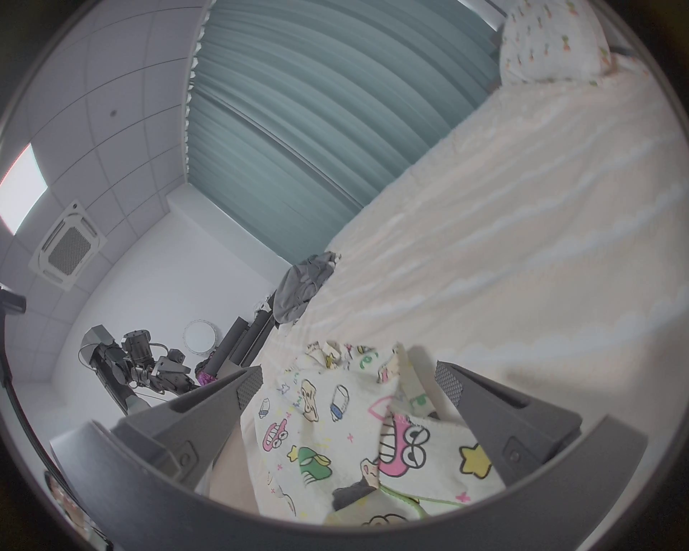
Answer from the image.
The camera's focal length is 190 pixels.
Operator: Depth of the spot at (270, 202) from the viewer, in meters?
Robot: 2.006 m.
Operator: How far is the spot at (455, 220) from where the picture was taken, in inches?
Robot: Depth: 10.2 in.
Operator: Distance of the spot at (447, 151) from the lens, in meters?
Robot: Around 0.528 m.
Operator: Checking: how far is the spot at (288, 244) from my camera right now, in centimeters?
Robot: Roughly 246.2 cm.
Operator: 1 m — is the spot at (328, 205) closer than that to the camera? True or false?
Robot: false
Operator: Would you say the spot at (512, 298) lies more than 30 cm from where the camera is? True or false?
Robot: false
